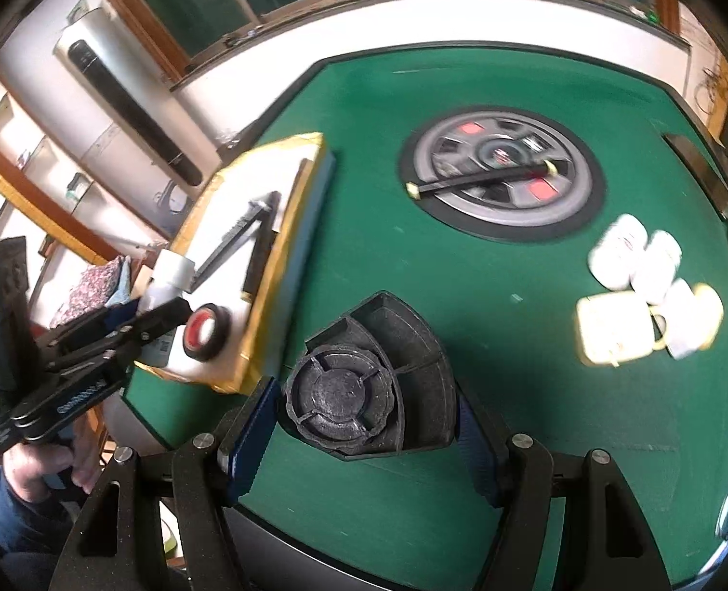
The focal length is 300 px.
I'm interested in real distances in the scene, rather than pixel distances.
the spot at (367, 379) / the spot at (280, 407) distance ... 36 mm.
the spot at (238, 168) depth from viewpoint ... 355 mm.
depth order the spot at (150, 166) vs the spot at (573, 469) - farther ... The spot at (150, 166).
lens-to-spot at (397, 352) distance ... 106 mm.
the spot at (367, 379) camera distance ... 102 mm.
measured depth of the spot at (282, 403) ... 106 mm.
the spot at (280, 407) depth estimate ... 106 mm.
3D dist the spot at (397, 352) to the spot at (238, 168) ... 367 mm.
